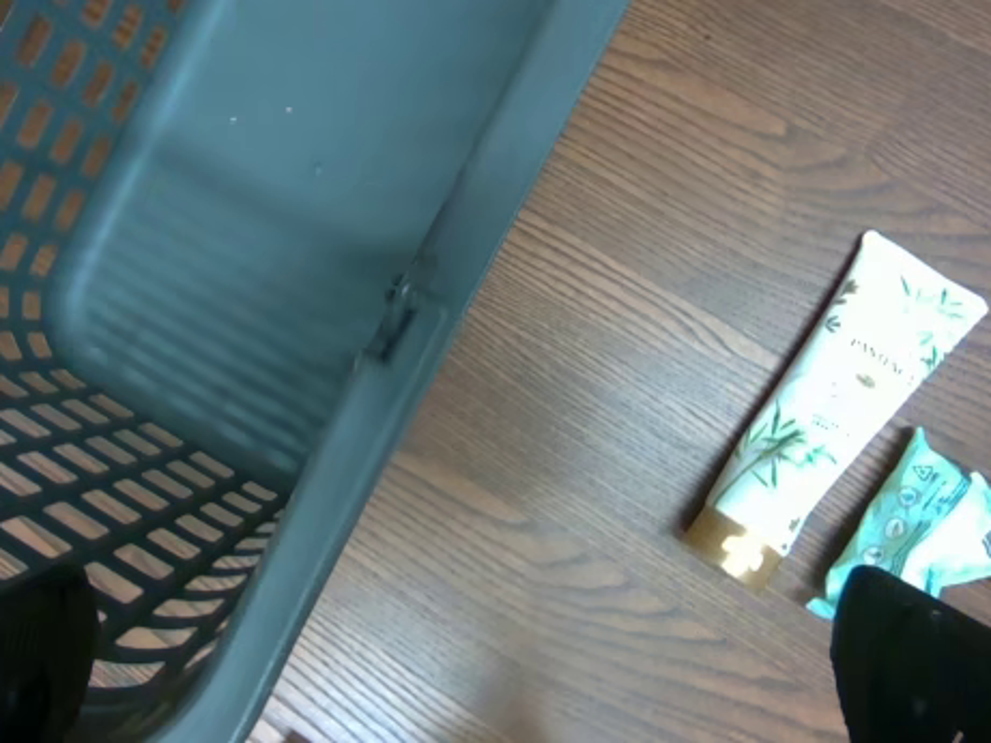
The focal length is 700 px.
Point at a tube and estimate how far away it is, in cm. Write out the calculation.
Pixel: (903, 314)
Edge pixels: (734, 577), (928, 267)
Apparent size = √((928 - 734)² + (577 - 267)²) = 366 px
Actual size ≈ 21.2 cm
Distance from the camera = focal length · actual size / apparent size = 700 · 21.2 / 366 = 40.5 cm
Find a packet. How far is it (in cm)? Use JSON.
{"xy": [946, 531], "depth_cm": 36.6}
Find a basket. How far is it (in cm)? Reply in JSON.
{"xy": [147, 183], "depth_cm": 46.4}
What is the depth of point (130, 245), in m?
0.464
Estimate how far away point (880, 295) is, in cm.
39.3
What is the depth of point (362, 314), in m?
0.444
